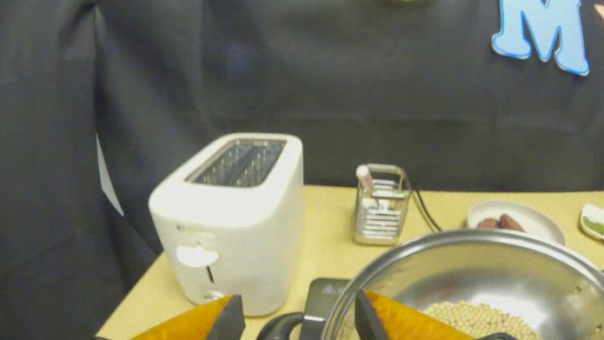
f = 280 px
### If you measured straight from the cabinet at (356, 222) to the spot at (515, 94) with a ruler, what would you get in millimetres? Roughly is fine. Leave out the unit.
Cabinet not found.

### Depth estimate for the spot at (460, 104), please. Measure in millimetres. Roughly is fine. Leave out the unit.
527

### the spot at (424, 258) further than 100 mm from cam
Yes.

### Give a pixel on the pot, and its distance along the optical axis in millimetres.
(510, 279), 209 mm

